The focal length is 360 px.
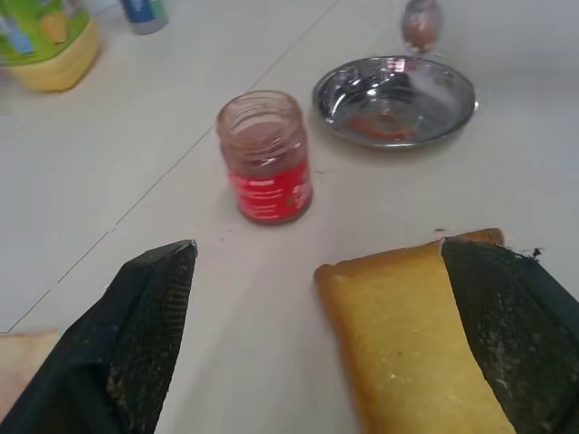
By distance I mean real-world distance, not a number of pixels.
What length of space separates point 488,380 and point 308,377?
13.0 cm

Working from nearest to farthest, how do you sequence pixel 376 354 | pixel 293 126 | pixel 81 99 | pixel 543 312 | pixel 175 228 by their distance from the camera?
pixel 543 312
pixel 376 354
pixel 293 126
pixel 175 228
pixel 81 99

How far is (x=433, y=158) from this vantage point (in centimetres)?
29.0

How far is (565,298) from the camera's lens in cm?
6.2

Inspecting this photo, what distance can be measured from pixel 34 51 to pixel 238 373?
42.4cm

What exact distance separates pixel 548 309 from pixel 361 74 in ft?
1.091

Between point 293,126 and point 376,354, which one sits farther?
point 293,126

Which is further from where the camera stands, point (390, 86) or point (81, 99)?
point (81, 99)

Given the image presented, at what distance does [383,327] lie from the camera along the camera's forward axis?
7.21 inches

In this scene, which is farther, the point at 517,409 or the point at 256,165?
the point at 256,165

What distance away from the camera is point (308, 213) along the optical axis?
0.269m

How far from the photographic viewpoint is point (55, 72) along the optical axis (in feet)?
1.366

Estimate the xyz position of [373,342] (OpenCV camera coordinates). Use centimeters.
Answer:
(4.2, 6.0, 17.9)

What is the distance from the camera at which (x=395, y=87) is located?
347 mm

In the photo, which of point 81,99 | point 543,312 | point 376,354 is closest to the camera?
point 543,312

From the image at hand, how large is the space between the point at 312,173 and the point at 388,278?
0.126 meters

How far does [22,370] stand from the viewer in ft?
0.673

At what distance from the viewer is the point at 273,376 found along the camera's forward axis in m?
0.197

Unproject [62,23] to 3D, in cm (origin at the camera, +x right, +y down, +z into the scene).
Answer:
(-26.5, -23.7, 41.5)

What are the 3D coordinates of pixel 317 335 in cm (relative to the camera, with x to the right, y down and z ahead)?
(1.7, 6.6, 20.9)

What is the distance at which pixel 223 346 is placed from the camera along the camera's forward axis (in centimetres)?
21.1

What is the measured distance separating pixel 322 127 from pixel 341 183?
7.5 centimetres

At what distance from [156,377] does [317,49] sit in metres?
0.448
